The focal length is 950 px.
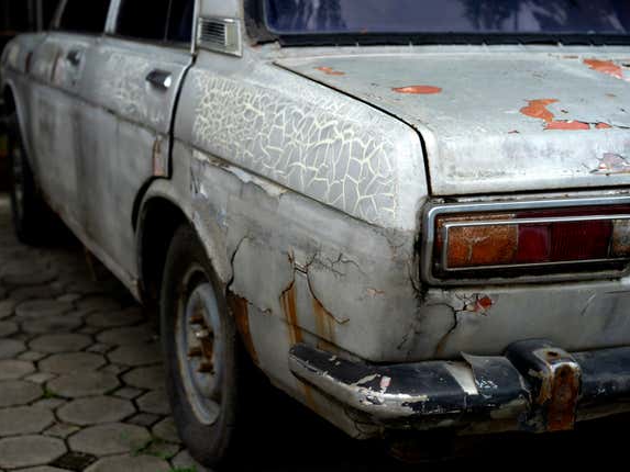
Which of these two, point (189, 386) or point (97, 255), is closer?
point (189, 386)

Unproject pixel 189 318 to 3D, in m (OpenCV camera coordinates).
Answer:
(-0.42, 0.28, 3.17)

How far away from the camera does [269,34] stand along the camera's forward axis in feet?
9.28

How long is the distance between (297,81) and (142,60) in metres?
1.13

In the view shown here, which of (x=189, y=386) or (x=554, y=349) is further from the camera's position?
(x=189, y=386)

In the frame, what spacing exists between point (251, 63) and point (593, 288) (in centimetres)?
118

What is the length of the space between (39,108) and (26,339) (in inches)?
49.1

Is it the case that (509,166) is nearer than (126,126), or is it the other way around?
(509,166)

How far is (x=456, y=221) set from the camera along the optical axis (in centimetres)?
207

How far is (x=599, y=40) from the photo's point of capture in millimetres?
3082

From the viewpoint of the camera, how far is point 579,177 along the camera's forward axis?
2147 mm

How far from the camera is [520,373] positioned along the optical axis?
2.12 meters

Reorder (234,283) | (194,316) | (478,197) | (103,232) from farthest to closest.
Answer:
(103,232) → (194,316) → (234,283) → (478,197)

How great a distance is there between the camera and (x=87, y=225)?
4176 millimetres

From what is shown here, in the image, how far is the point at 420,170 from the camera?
2074mm

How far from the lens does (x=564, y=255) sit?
7.01 feet

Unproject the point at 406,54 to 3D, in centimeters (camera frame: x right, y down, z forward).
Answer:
(27, -55, 284)

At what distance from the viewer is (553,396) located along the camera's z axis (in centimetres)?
210

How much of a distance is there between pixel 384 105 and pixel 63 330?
277cm

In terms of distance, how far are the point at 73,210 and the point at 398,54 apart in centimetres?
212

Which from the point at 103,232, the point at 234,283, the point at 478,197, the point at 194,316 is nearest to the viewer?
the point at 478,197

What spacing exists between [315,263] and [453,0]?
120 centimetres

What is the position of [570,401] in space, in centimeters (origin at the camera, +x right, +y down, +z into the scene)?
(57, 37, 212)
